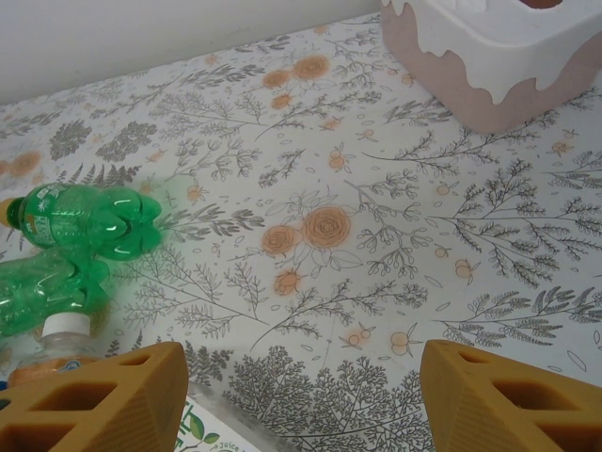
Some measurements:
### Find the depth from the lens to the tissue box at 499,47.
236 mm.

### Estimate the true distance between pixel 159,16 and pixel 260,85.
192 mm.

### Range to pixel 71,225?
296 mm.

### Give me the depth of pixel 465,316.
245 mm.

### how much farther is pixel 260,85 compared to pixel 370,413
180 mm.

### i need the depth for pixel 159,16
476 mm.

